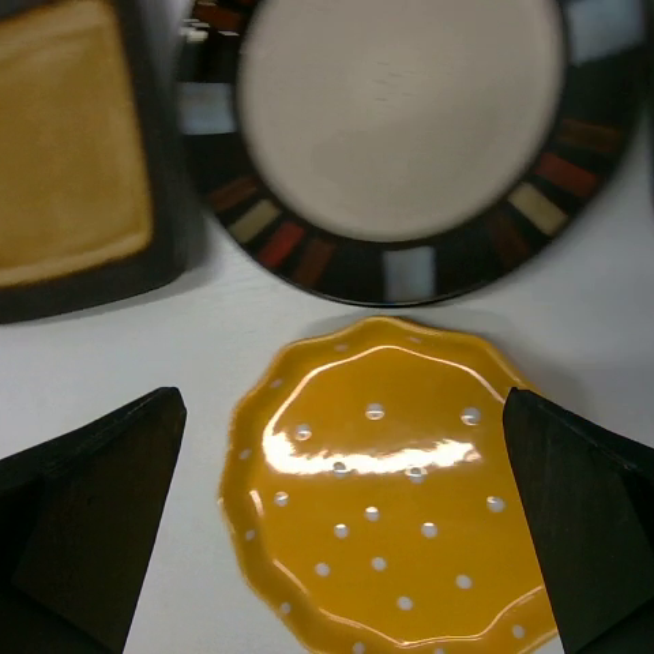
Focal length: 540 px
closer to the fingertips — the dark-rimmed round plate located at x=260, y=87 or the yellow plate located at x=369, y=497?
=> the yellow plate
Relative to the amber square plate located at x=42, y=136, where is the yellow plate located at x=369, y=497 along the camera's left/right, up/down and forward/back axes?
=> 20.1 centimetres right, 21.1 centimetres down and 3.9 centimetres back
